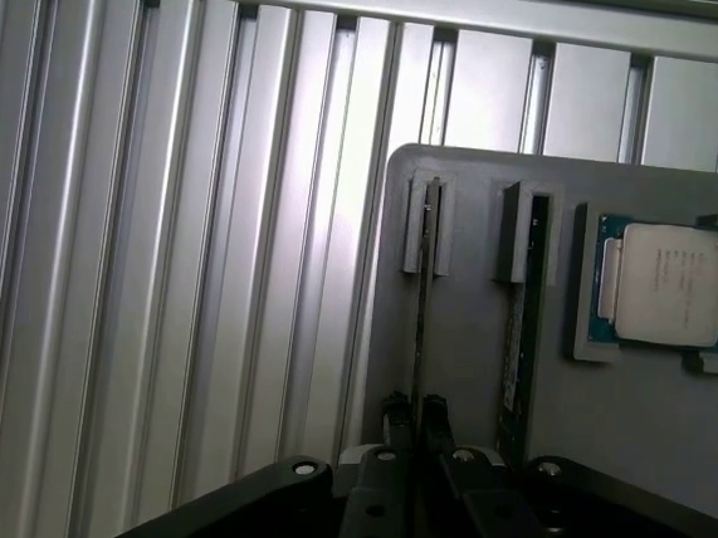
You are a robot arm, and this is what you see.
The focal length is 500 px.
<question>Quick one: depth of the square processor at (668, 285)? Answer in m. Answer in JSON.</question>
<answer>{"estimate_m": 0.170}</answer>
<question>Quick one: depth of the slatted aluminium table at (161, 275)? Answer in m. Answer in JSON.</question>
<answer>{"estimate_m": 0.201}</answer>
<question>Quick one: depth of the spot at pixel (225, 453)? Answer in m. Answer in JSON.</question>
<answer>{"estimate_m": 0.198}</answer>
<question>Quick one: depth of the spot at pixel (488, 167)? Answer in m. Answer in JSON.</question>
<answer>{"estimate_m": 0.187}</answer>
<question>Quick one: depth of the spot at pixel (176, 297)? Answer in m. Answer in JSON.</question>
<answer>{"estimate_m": 0.200}</answer>
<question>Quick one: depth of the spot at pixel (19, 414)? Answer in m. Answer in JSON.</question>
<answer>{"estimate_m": 0.201}</answer>
